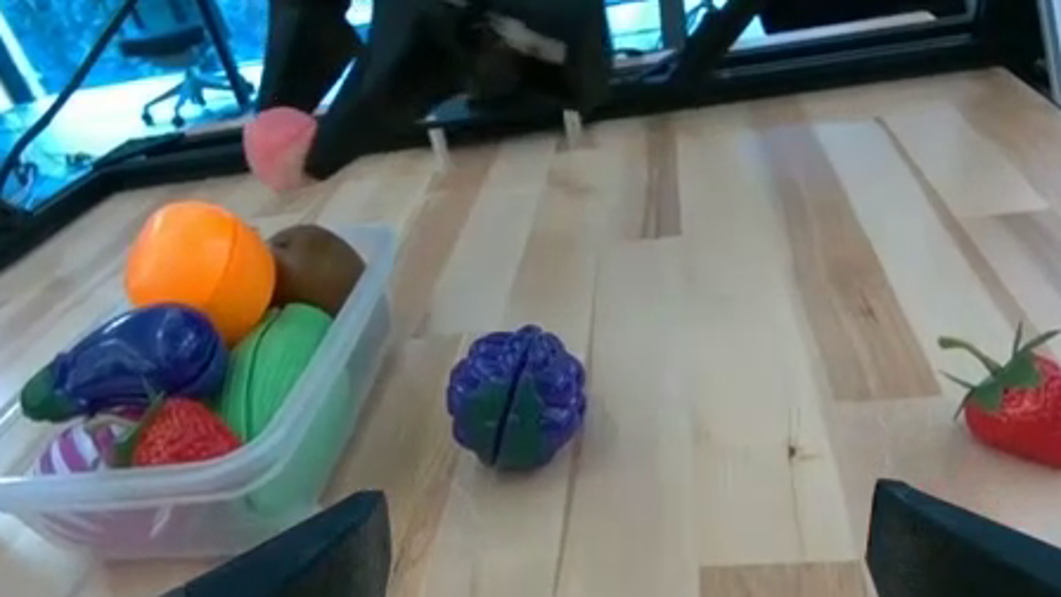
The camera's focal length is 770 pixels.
Q: If a horizontal line sweeps up the photo from its bottom edge, which would it touch first, the tupperware or the orange ball?
A: The tupperware.
Q: Suppose the tupperware gets nudged to the right in the picture; would it end up more centred?
A: Yes.
